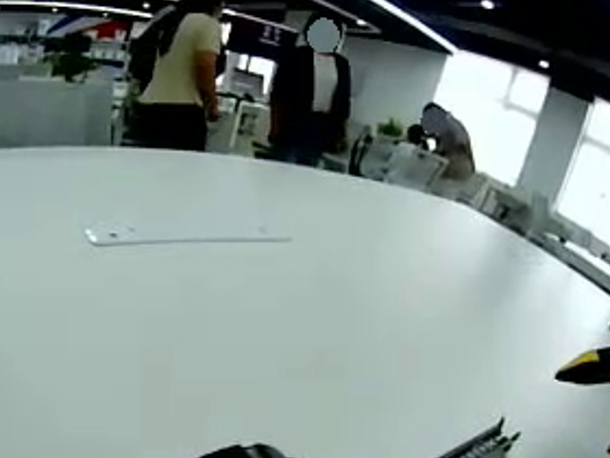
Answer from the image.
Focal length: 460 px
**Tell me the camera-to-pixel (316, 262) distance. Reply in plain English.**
The distance between the lens and pixel (316, 262) is 64.3 cm.

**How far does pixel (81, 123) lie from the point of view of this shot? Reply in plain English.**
Pixel (81, 123) sits 106.4 cm from the camera.

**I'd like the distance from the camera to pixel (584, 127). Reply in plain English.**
The camera sees pixel (584, 127) at a depth of 493.4 cm.

